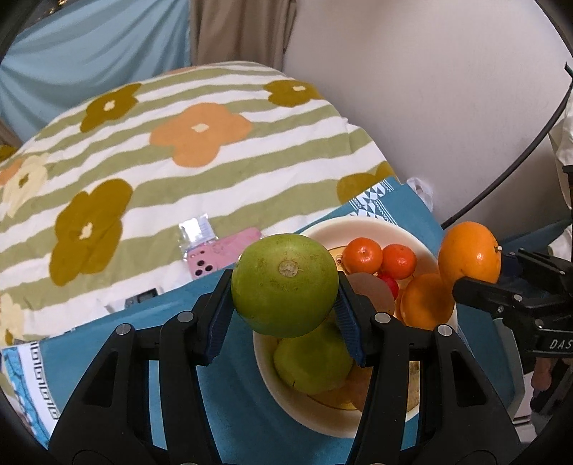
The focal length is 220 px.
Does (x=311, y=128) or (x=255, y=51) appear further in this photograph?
(x=255, y=51)

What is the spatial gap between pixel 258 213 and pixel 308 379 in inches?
14.28

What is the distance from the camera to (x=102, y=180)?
15.83 inches

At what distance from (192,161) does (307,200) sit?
291 millimetres

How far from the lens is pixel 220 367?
142 millimetres

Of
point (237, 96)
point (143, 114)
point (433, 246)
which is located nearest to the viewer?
point (433, 246)

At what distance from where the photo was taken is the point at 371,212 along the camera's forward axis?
0.246 m

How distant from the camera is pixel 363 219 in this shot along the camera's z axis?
200 mm

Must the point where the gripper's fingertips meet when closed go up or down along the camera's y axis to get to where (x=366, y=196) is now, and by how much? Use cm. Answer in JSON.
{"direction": "up", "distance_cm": 6.4}

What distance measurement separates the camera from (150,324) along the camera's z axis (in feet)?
0.492

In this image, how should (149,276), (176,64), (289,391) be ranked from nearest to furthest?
(289,391)
(149,276)
(176,64)

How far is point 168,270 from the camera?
1.130ft

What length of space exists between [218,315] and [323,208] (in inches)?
15.87

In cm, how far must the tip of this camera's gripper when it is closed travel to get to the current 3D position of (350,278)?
4.6

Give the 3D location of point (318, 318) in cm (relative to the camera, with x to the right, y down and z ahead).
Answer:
(1.4, 4.2, 8.6)

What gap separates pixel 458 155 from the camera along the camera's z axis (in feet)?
1.727

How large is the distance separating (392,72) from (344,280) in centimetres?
81.9

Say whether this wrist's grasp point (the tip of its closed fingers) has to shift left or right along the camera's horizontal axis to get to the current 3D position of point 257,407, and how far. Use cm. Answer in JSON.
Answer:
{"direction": "left", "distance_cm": 2.2}

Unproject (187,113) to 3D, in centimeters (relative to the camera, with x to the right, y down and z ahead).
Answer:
(-29.8, -32.4, 57.6)

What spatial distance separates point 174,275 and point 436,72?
0.883 metres

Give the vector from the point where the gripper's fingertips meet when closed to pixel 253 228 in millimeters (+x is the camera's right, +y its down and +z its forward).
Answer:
(-61, -17, 293)

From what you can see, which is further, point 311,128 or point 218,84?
point 218,84

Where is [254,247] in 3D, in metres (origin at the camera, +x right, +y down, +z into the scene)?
(-0.013, 0.013, 0.097)

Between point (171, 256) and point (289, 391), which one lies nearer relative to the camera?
point (289, 391)

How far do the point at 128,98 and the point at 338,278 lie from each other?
0.913 metres

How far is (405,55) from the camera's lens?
1.672 feet

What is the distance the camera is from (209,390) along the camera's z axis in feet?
0.421
